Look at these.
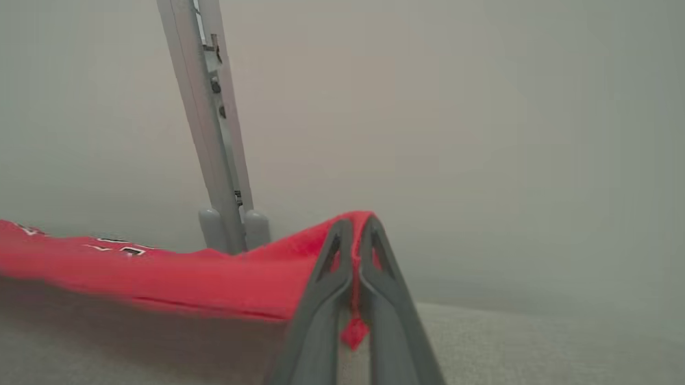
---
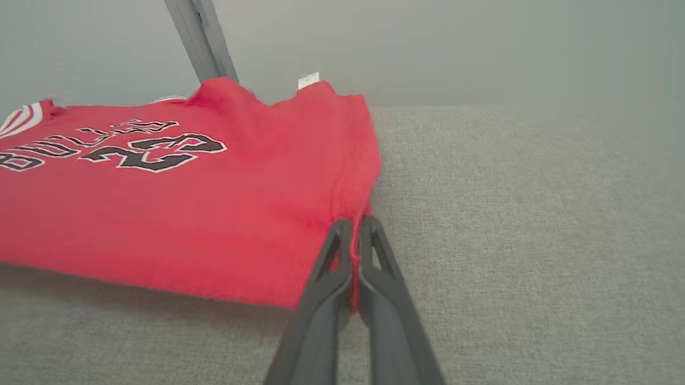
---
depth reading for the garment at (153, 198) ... 0.199m.
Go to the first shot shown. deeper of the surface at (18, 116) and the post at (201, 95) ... The surface at (18, 116).
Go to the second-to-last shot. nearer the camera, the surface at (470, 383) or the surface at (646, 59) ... The surface at (470, 383).
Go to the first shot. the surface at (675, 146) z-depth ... 0.347m.
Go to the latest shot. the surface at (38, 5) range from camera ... 0.536m.
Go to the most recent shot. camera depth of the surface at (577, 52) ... 0.483m.
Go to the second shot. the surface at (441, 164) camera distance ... 0.260m.
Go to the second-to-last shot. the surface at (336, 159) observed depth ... 0.461m.
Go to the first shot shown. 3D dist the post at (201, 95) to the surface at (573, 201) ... 0.501m.
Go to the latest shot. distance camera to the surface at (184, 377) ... 0.162m.
